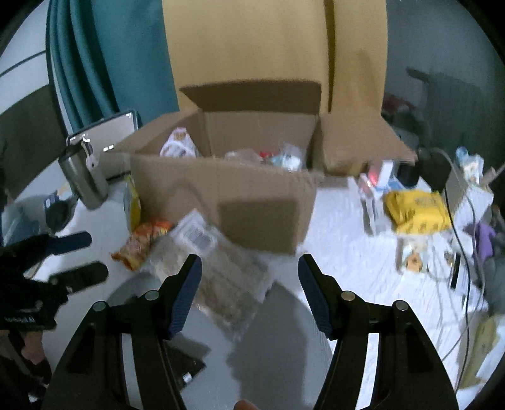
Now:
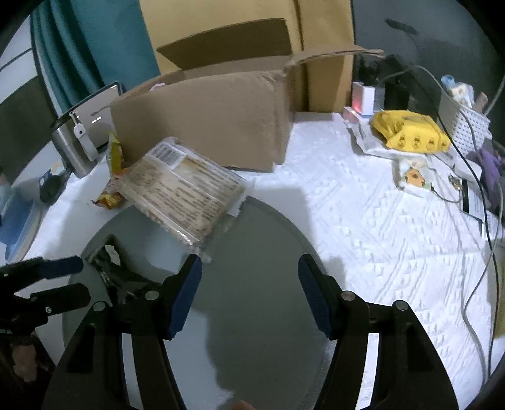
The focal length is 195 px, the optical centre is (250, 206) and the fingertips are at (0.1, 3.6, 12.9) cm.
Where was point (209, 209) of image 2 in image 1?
[239, 297]
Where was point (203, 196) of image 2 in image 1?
[234, 286]
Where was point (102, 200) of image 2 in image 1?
[123, 259]
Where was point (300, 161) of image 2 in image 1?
[317, 241]
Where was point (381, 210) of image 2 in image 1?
[380, 295]
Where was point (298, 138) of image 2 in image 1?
[315, 212]
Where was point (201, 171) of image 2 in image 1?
[232, 261]
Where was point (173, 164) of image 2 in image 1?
[205, 251]
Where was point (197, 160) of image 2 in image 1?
[228, 250]
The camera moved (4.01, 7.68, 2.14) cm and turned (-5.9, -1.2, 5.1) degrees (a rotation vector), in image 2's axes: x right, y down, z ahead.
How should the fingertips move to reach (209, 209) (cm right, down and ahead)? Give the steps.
Match in image 1: (239, 297)
Lens distortion: too large to triangulate
Depth by eye ≈ 18.2 cm
Right of the camera = (x - centre x) * depth / focal length = (209 - 250) * 18.2 / 195 = -3.8 cm
Down from the camera = (y - centre y) * depth / focal length = (209 - 206) * 18.2 / 195 = 0.3 cm
From the fingertips = (right, down, depth) - fingertips = (-3.8, 0.3, 18.2) - (0.1, 3.6, 12.9) = (-3.9, -3.3, 5.3) cm
Between the fingers? no
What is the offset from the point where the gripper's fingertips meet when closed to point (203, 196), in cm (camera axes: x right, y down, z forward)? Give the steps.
Match in image 1: (234, 286)
Lens distortion: too large to triangulate
Depth by eye ≈ 18.6 cm
Right of the camera = (x - centre x) * depth / focal length = (203 - 250) * 18.6 / 195 = -4.5 cm
Down from the camera = (y - centre y) * depth / focal length = (196 - 206) * 18.6 / 195 = -1.0 cm
From the fingertips = (right, down, depth) - fingertips = (-4.5, -1.0, 18.6) - (0.1, 3.6, 12.9) = (-4.6, -4.6, 5.7) cm
Between the fingers? no
